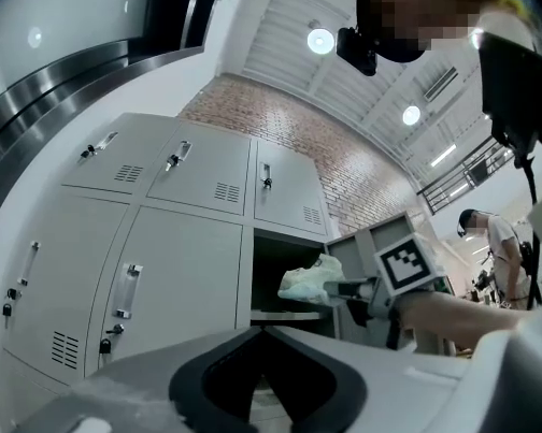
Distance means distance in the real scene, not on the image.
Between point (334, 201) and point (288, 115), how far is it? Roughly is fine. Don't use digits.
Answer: one hundred fifty-six centimetres
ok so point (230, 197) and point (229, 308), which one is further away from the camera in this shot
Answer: point (230, 197)
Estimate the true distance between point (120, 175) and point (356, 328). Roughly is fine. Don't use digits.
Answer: seventy-five centimetres
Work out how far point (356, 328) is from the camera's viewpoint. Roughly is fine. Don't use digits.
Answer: thirty-three centimetres
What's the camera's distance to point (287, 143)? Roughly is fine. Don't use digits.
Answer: one hundred sixty-seven centimetres
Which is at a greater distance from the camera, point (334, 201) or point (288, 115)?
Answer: point (288, 115)
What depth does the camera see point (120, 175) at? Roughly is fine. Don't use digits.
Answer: thirty-four centimetres
